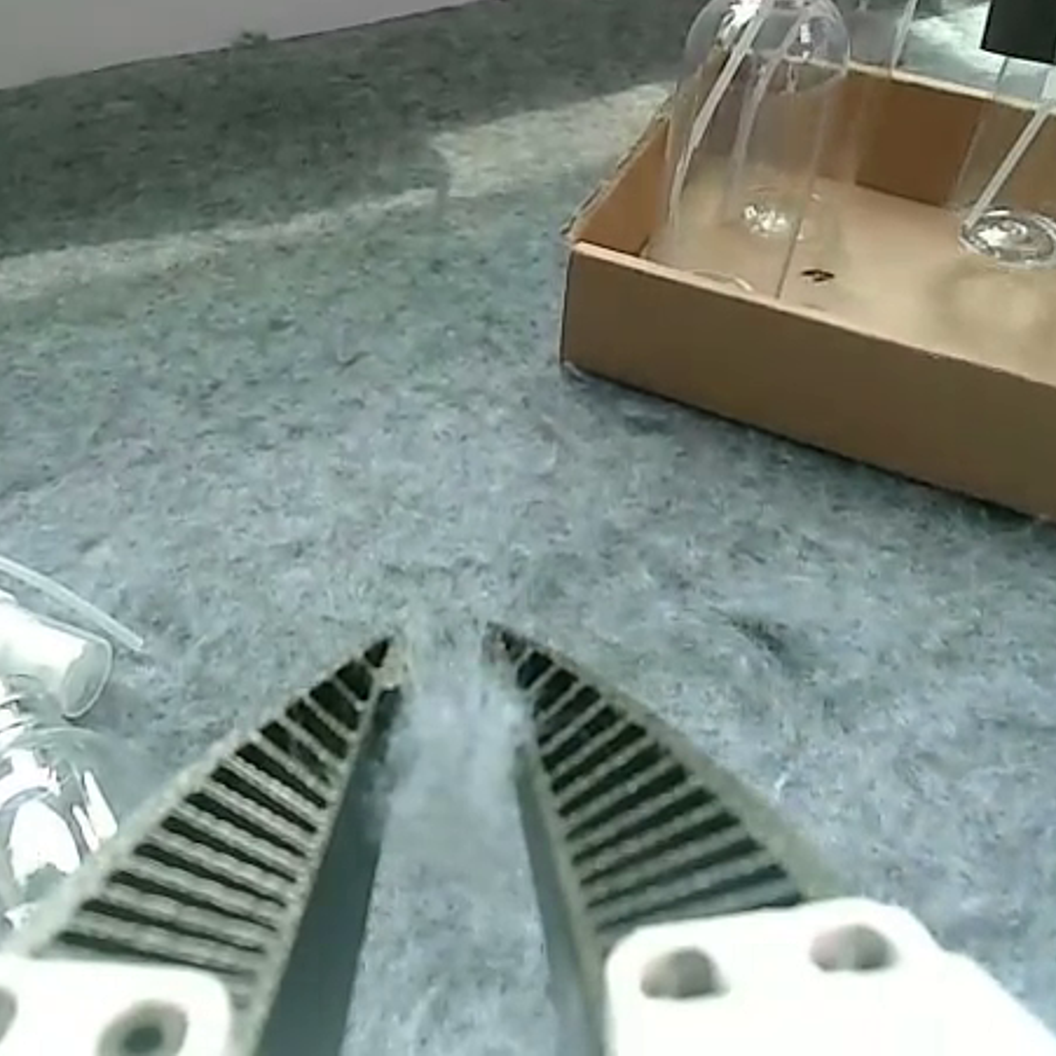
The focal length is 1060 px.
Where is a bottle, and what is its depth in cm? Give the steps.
Location: (766, 48)
Edge pixels: (681, 84), (832, 119)
Span in pixels = sqrt((832 - 681)**2 + (119 - 84)**2) = 155 px
Real span ~ 4.0 cm
Depth = focal length * real span / span in pixels = 1060 * 4.0 / 155 = 27.4 cm
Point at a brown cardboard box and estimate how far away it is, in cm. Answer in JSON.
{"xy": [1033, 394], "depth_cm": 24.8}
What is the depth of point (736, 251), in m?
0.316
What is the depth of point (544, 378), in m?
0.305
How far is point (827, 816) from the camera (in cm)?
21.4
